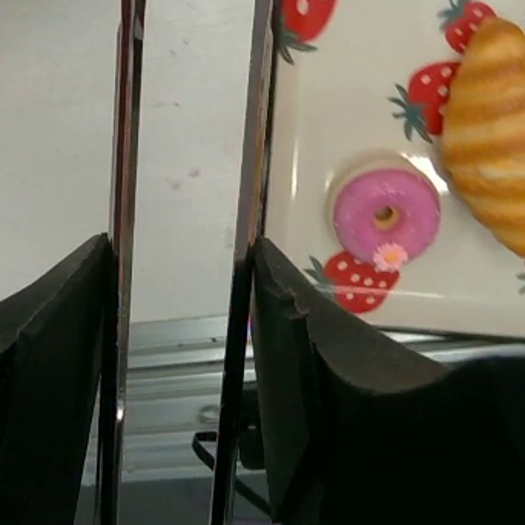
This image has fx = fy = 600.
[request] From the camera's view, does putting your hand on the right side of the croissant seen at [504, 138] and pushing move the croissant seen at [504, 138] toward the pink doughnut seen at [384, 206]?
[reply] yes
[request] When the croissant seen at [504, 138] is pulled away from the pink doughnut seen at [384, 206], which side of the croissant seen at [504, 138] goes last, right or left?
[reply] left
